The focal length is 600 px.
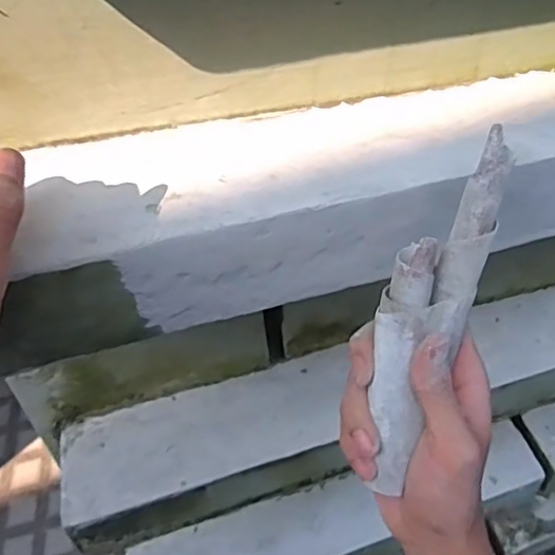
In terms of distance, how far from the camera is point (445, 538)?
31.5cm

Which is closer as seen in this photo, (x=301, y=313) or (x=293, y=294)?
(x=293, y=294)

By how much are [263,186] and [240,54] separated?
0.084m

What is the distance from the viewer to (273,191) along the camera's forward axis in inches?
13.09

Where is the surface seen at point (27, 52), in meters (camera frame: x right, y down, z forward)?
(-0.130, -0.119, 0.314)

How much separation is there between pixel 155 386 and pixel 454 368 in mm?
309

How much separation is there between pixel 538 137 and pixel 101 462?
0.429m

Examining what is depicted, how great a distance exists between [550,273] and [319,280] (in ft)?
1.193

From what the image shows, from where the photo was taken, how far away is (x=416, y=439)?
1.030 feet

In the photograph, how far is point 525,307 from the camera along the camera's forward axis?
2.030 feet

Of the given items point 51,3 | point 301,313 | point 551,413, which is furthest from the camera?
point 551,413

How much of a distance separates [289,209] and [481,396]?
14.4cm

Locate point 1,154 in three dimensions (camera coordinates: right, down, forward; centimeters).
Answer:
(-11.4, -5.2, 25.5)

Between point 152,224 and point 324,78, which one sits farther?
point 324,78

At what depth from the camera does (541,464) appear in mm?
810

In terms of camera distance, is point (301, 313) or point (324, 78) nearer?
point (324, 78)

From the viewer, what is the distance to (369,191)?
334mm

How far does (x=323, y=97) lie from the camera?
1.245 feet

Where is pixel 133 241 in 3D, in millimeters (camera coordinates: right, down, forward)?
(-72, -20, 312)

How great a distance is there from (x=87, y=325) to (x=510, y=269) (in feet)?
1.413

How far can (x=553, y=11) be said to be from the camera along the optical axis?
1.237 ft

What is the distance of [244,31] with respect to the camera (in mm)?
339

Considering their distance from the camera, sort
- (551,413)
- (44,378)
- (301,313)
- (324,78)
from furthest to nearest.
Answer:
(551,413)
(301,313)
(44,378)
(324,78)
